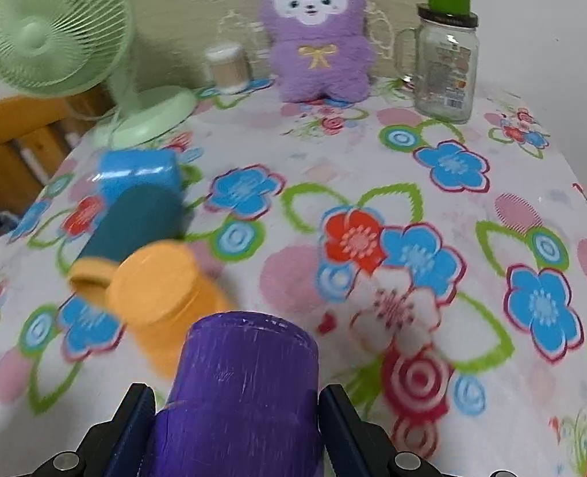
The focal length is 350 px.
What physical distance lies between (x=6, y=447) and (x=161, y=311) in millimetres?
208

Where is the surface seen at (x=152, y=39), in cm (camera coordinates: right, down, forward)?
(-21.1, -34.1, 48.7)

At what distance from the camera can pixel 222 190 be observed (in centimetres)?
34.5

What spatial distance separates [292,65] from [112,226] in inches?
12.00

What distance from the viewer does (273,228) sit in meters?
0.302

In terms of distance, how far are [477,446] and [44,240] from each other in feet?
1.512

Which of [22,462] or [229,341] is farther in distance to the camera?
[22,462]

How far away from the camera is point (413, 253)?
26.6 cm

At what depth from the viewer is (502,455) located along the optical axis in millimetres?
159

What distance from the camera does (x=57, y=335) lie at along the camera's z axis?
0.249 meters

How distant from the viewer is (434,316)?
0.230m

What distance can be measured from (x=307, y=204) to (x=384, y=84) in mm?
289

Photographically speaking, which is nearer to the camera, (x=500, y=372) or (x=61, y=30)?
(x=500, y=372)

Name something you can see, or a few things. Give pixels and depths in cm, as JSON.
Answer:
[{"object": "purple cup", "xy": [238, 437], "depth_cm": 8.0}, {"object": "floral tablecloth", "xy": [440, 184], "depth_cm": 32.1}]

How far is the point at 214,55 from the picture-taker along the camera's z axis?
46.5cm

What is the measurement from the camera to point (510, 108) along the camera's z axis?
43.0 cm

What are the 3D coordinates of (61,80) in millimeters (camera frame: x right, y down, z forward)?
(-265, -208, 332)

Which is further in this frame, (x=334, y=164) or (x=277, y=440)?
(x=334, y=164)
